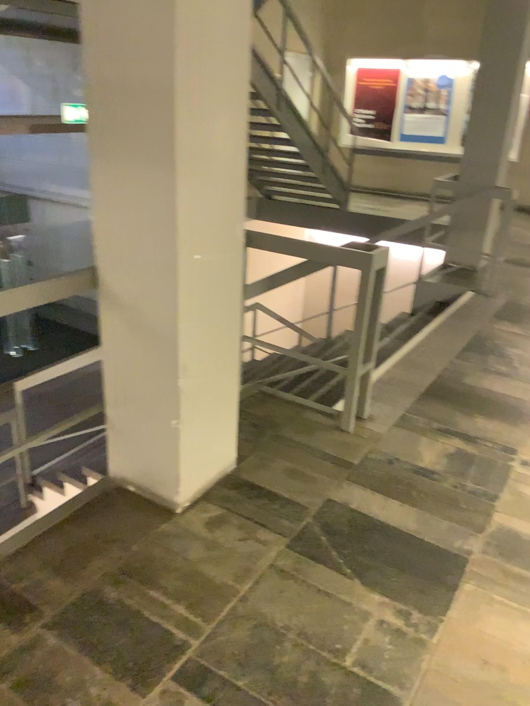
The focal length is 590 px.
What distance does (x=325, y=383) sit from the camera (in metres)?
3.60

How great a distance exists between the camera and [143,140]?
1736 mm

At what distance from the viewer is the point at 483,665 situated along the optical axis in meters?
1.71

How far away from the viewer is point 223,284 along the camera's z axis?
7.23 feet

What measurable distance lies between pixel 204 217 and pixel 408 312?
312 centimetres

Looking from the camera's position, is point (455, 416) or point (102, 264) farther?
point (455, 416)

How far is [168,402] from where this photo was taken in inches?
81.4

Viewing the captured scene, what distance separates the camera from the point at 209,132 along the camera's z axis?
6.29 feet

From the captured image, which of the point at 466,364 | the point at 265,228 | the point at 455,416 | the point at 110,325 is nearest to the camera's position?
the point at 110,325

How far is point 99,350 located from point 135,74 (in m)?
0.94

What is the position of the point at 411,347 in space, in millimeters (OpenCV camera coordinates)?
(991, 15, 3949)

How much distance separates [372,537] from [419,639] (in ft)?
1.46

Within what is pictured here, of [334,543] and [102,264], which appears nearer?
[102,264]

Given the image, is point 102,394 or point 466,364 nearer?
point 102,394

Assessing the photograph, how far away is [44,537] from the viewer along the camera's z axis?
6.85 feet

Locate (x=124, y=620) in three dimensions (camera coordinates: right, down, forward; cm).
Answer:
(-42, 83, 178)

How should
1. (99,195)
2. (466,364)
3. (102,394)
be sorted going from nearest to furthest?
(99,195), (102,394), (466,364)

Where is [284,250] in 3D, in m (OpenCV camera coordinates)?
(0.10, -0.44, 2.75)

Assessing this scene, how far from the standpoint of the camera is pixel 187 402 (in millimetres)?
2197

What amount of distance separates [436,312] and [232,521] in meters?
3.06

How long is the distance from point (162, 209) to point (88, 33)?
1.74 ft

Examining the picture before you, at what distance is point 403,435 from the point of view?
288 centimetres

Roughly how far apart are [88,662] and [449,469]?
169cm
